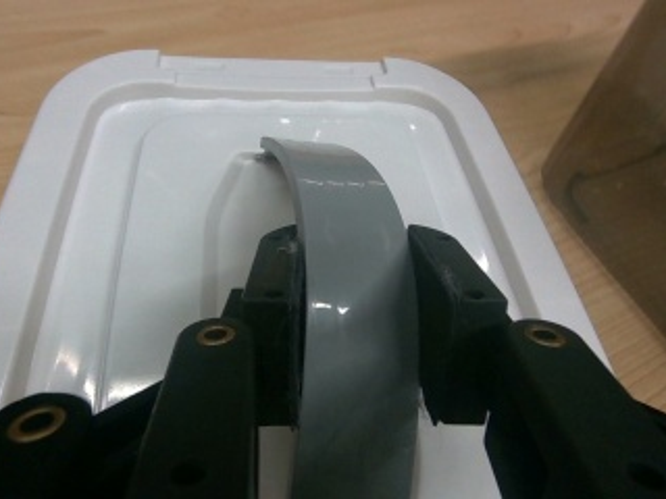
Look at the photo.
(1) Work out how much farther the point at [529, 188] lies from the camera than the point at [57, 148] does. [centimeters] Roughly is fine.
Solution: 4 cm
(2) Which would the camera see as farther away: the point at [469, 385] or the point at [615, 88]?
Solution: the point at [615, 88]
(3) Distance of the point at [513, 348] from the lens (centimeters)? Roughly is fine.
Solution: 7 cm
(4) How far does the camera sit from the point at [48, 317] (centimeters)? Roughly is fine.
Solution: 15 cm
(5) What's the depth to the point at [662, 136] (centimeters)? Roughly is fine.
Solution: 17 cm
